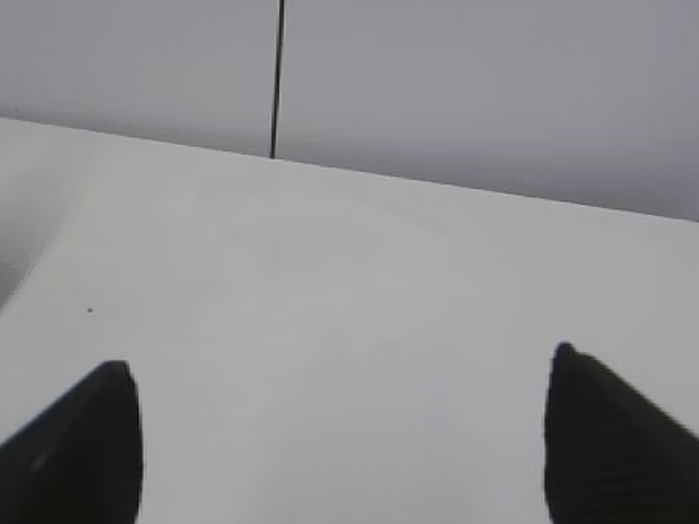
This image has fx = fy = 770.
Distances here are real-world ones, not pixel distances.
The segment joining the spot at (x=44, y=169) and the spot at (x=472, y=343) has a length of 33.5 centimetres.
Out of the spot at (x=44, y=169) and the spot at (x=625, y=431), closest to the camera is the spot at (x=625, y=431).
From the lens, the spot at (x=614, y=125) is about 62.2 centimetres away.
